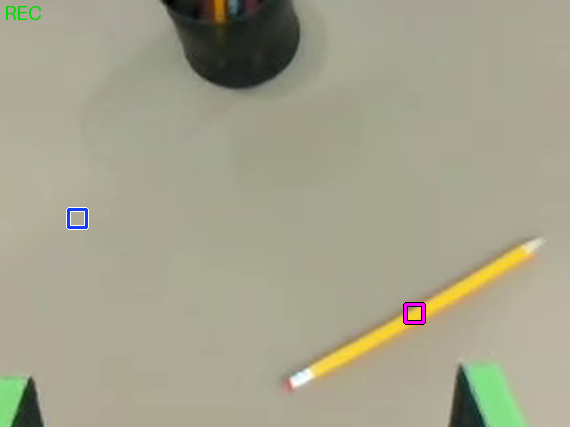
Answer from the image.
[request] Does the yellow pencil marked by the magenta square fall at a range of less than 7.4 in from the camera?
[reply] no
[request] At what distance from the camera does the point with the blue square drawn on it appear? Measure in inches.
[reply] 19.7 in
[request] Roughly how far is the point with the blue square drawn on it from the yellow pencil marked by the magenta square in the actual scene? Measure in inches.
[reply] 9.0 in
